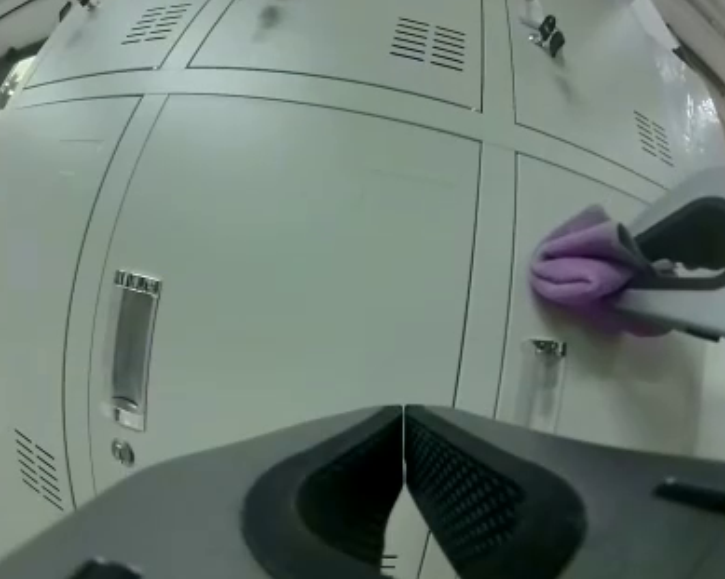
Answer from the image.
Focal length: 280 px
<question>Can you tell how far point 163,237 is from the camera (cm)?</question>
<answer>17.3 cm.</answer>
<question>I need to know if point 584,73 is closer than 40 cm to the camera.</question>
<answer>Yes.</answer>
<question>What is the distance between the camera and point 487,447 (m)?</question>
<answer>0.072 m.</answer>
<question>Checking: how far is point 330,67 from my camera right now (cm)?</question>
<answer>18.8 cm.</answer>
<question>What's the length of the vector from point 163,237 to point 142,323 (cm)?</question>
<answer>5.9 cm.</answer>
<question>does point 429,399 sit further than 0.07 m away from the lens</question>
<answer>Yes.</answer>
